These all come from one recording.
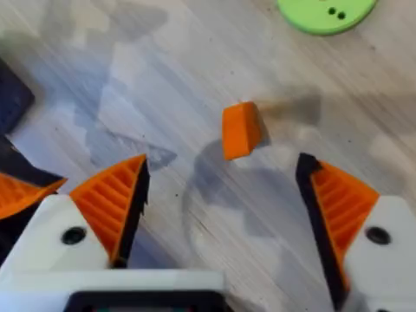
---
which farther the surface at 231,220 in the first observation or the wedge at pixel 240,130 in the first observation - The surface at 231,220 in the first observation.
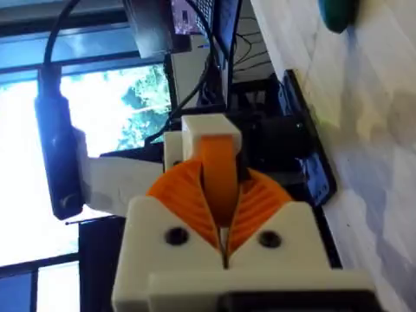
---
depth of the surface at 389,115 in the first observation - 27.8 cm.
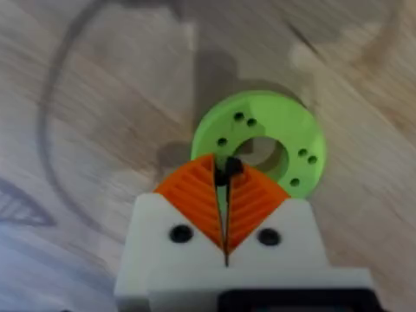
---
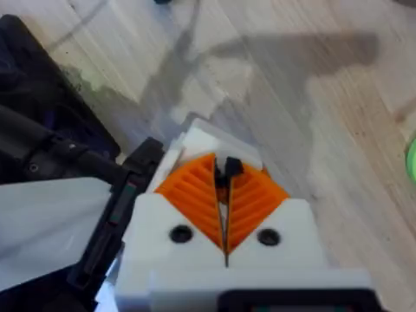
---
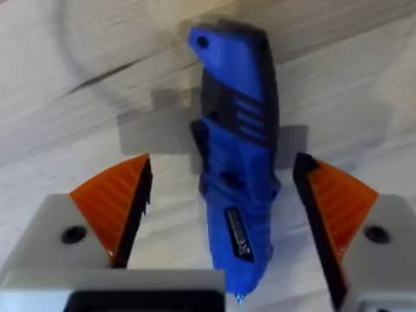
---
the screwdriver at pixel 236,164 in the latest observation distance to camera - 19.5 cm.
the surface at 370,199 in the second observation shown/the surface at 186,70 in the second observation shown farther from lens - The surface at 186,70 in the second observation shown.
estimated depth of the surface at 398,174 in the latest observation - 24.4 cm.
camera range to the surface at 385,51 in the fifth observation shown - 19.9 cm.
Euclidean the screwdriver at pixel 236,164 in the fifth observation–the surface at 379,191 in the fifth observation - 13.6 cm.
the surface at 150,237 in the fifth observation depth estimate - 27.6 cm.
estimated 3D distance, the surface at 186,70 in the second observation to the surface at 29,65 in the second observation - 190.9 cm.
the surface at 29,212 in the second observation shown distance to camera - 307.1 cm.
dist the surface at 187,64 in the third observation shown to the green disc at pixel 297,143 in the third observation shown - 8.5 cm.
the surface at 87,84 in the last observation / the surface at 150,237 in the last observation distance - 13.8 cm.
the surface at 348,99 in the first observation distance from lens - 28.5 cm.
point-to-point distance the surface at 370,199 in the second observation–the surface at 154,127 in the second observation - 330.7 cm.
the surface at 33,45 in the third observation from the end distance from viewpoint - 18.7 cm.
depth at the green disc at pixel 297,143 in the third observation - 20.2 cm.
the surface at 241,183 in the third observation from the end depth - 18.5 cm.
